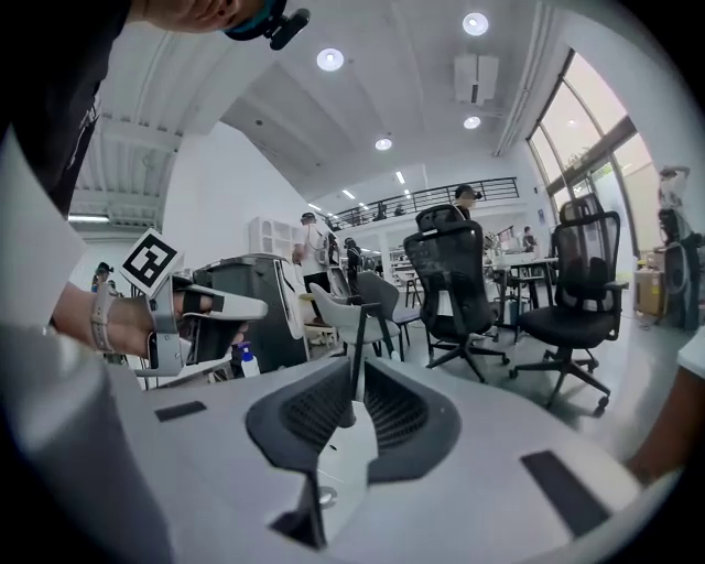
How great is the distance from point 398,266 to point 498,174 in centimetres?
462.2

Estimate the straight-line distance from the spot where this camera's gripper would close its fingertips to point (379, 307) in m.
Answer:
0.811

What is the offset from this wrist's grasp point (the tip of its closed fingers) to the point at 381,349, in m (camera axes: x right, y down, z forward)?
(0.244, 0.653, 1.468)

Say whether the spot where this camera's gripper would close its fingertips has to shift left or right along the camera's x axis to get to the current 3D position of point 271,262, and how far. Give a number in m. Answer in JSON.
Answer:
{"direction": "left", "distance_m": 0.721}

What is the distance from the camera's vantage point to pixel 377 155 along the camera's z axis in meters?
5.117

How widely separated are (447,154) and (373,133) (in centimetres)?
259.8

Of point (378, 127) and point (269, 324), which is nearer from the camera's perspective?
point (269, 324)

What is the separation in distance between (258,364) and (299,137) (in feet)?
20.869

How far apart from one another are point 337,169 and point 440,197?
3.881 meters

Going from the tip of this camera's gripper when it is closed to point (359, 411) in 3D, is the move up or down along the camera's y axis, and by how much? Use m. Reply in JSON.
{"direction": "down", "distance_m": 0.258}

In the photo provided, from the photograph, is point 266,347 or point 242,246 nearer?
point 266,347

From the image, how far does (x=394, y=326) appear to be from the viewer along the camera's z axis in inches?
40.76

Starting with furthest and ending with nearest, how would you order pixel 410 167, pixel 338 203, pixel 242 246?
pixel 338 203 > pixel 410 167 > pixel 242 246

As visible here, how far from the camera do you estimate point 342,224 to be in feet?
22.323

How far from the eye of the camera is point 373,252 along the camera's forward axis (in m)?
6.318

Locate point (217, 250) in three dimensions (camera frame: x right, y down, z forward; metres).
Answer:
(-1.958, -0.397, 1.902)

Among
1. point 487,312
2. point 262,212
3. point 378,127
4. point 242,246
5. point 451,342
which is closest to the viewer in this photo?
point 487,312

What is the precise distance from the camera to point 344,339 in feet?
3.118

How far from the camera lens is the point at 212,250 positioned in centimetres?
182.2

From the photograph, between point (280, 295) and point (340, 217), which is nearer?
point (280, 295)

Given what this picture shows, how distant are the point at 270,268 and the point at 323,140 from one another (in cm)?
570.2

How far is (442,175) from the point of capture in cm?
486.3

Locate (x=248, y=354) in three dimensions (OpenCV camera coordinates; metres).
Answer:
(-0.309, 0.212, 0.396)

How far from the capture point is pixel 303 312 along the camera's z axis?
5.378 feet

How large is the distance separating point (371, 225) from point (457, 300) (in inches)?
220.27

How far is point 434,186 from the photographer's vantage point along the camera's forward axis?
5.151 m

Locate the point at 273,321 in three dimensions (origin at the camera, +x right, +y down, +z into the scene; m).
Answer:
(-0.683, 0.342, 1.244)
